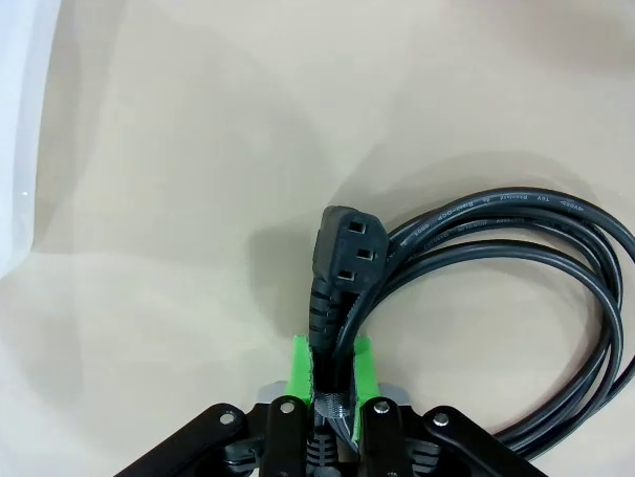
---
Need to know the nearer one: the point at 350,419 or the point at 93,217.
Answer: The point at 350,419
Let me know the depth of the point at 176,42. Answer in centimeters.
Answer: About 13.0 centimetres
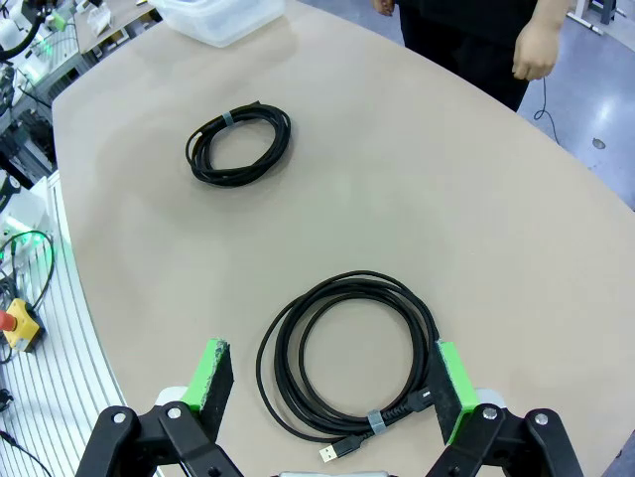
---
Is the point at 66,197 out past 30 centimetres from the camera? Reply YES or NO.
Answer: YES
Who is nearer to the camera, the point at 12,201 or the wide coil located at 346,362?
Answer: The wide coil located at 346,362
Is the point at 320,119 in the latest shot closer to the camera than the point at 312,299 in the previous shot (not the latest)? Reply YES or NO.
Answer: NO
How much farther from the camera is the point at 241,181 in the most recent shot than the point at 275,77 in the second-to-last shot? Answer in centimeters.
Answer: 29.4 centimetres
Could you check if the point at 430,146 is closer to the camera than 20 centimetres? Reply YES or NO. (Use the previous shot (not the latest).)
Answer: YES
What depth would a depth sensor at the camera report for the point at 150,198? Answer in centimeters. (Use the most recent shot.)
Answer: About 45.1 centimetres
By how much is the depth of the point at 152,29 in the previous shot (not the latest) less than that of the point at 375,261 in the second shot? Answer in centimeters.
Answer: 22.6 centimetres
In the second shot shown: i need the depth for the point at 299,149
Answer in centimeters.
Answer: About 44.0 centimetres
